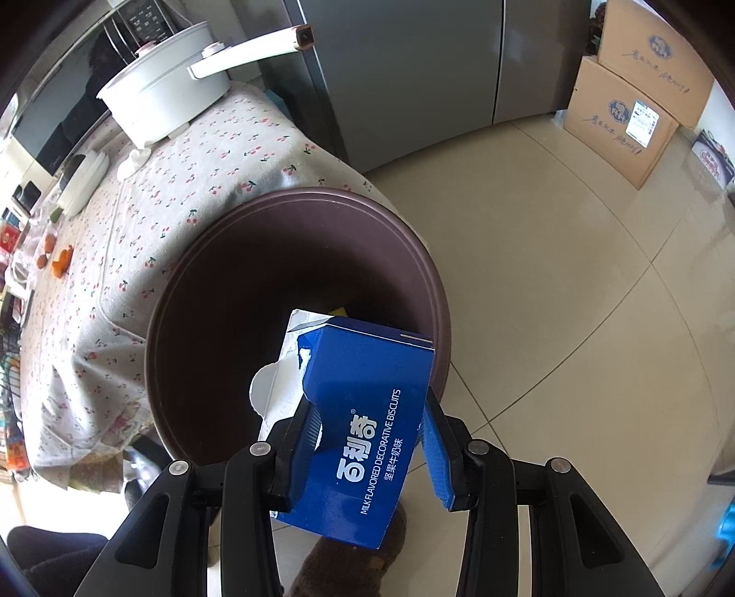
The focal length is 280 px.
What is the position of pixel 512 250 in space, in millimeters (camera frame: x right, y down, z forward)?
(274, -138, 481)

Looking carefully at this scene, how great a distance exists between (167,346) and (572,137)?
1082mm

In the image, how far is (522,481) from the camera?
64 millimetres

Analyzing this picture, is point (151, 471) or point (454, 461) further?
point (151, 471)

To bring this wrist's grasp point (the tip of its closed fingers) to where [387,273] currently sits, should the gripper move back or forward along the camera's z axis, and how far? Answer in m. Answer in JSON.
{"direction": "forward", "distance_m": 0.125}

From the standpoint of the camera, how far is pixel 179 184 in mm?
233

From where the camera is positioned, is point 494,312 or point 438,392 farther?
point 494,312

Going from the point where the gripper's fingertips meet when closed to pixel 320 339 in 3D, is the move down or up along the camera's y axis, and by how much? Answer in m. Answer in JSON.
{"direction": "up", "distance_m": 0.030}

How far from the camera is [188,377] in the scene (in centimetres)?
23.7

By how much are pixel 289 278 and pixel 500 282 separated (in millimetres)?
359

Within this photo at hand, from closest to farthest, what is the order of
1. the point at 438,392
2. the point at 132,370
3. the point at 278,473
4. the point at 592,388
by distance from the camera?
the point at 278,473 < the point at 438,392 < the point at 132,370 < the point at 592,388

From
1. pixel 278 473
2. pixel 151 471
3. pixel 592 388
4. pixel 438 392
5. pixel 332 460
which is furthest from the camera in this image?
pixel 592 388

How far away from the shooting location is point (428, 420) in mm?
95

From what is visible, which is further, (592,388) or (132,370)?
(592,388)

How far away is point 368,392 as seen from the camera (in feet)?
0.342

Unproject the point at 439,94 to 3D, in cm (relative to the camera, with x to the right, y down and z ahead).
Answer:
(14.1, -45.9, 42.0)

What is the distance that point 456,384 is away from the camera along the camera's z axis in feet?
1.406

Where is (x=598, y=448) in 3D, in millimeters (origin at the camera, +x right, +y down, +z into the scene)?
(416, 228, 350)

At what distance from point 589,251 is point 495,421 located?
416mm

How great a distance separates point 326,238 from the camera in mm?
263

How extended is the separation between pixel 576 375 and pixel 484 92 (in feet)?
2.063

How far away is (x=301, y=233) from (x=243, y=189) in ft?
0.238

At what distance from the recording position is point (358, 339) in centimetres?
11.1

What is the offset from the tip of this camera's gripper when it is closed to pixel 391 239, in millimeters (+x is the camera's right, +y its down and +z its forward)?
(16, -100, 80)

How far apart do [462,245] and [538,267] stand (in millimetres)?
155

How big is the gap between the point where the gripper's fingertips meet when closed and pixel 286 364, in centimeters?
4.5

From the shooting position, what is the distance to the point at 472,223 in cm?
50.8
